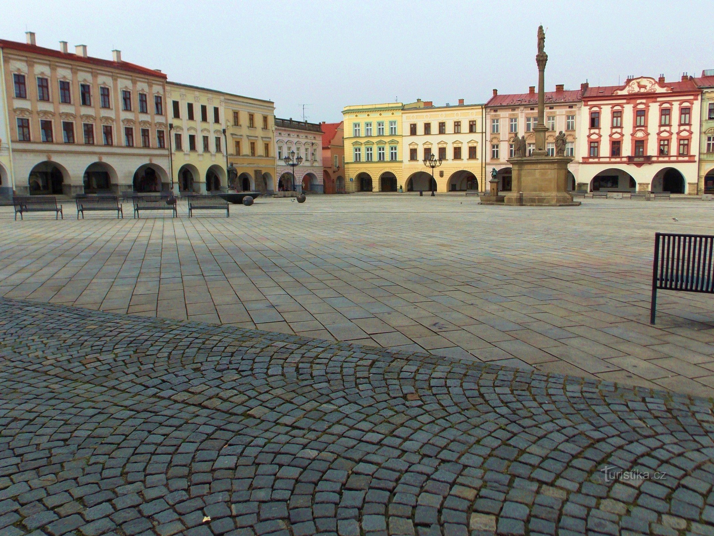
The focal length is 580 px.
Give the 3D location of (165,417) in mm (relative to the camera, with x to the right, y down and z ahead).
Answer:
(-1186, 928, 3584)

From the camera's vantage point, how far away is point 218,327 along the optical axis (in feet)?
18.8

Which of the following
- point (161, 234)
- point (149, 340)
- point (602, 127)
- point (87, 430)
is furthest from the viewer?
point (602, 127)

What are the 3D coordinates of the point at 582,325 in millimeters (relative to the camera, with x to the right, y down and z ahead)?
(2203, 564, 5702)

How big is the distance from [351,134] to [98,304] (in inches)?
2668

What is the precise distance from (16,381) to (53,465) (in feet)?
5.27

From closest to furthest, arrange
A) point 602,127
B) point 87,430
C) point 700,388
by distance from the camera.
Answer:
point 87,430 < point 700,388 < point 602,127

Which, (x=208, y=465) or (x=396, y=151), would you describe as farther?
(x=396, y=151)

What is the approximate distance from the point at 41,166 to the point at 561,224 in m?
43.2

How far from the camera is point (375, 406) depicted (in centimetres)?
372

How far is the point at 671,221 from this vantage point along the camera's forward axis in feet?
61.0

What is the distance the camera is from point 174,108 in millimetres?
55083

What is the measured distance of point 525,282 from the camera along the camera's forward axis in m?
7.87

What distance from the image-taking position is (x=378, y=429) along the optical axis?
339 cm

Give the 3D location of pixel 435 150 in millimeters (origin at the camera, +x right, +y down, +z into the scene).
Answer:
(9254, -13753, 68238)

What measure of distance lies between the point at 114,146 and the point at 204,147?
419 inches

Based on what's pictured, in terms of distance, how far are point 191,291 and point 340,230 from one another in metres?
8.78

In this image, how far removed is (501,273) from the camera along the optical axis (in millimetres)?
8564

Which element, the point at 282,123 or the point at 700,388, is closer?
the point at 700,388

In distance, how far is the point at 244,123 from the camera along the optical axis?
6249 centimetres

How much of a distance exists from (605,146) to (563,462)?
62.2m

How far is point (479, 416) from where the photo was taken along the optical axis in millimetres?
3562
